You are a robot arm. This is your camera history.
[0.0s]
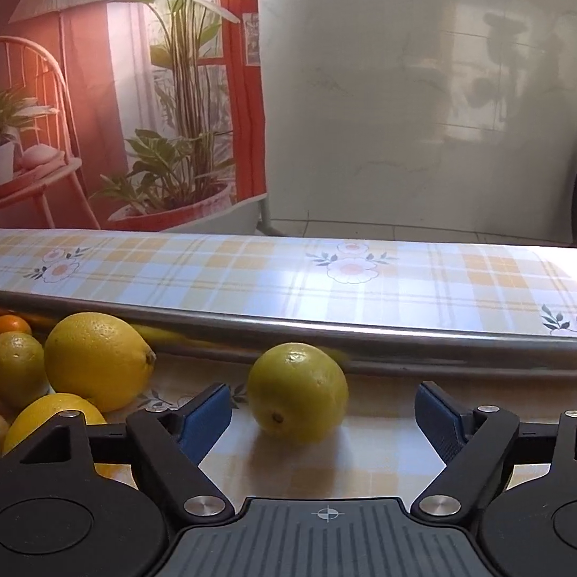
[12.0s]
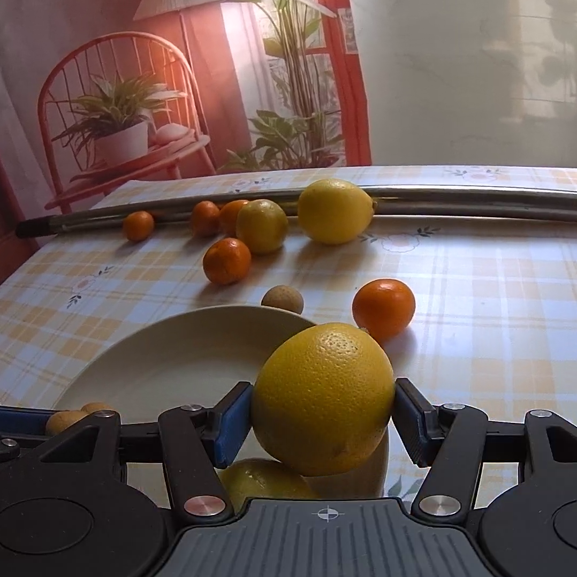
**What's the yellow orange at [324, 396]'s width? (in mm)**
46

